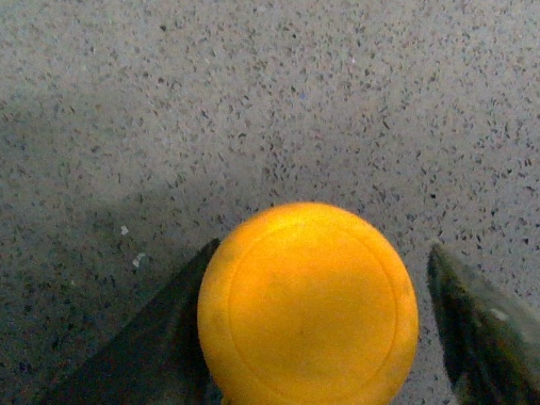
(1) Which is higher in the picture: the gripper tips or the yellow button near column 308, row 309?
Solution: The gripper tips
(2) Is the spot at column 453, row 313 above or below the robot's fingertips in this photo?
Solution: Below
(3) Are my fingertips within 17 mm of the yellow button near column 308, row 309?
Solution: Nope
